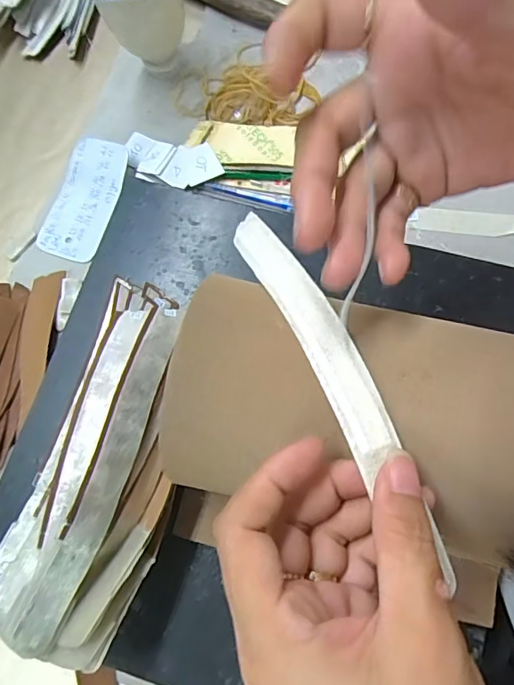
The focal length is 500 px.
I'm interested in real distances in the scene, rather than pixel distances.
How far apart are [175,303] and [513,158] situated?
0.712 feet

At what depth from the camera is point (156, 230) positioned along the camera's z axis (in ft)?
1.164

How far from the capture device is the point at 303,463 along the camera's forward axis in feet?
0.547

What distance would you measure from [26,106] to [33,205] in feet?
0.339

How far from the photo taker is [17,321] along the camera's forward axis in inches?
15.03

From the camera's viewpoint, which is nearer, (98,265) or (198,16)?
(98,265)

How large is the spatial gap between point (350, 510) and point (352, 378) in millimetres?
50

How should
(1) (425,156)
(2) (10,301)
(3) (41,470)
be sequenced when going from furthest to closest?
(2) (10,301)
(3) (41,470)
(1) (425,156)

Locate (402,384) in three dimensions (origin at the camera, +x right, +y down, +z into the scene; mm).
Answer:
(56, 16, 190)

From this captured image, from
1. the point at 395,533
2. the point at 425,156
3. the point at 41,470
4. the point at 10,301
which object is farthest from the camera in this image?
the point at 10,301

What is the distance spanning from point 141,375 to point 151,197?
148 millimetres

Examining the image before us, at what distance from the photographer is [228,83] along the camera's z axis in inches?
16.78

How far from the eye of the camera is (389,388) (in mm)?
190

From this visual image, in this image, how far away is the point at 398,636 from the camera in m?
0.140

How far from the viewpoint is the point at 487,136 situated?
0.191 meters

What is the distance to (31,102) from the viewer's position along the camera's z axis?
0.449 m

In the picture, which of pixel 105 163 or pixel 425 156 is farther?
pixel 105 163

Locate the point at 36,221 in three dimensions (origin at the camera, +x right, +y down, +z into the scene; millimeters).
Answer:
(-182, -100, 412)

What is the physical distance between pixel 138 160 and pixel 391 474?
351 millimetres

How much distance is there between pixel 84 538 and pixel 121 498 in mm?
26

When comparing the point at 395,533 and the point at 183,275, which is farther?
the point at 183,275

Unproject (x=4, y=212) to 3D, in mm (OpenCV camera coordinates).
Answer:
(-212, -109, 418)

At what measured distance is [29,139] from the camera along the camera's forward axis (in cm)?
44.0
